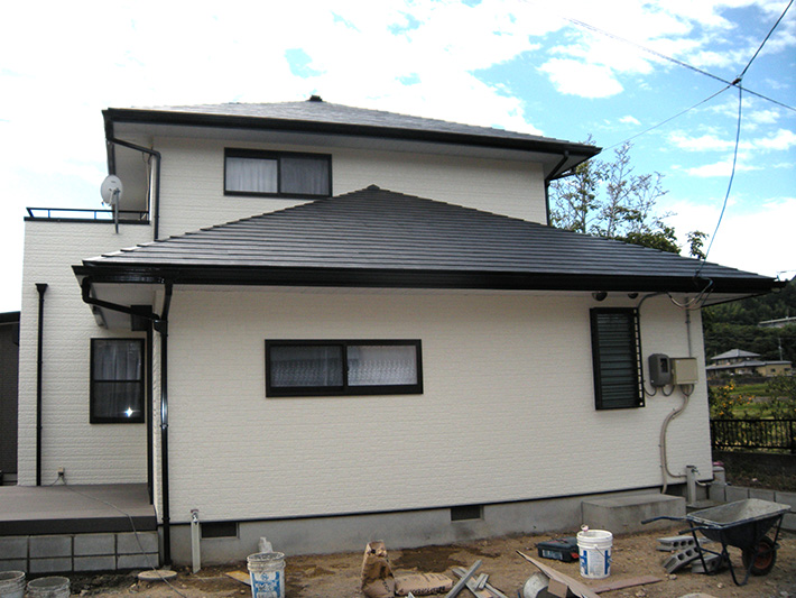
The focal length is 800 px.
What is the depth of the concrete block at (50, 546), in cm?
720.6
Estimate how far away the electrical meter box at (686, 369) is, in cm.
975.4
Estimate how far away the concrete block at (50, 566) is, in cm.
718.4
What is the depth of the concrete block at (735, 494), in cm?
935.3
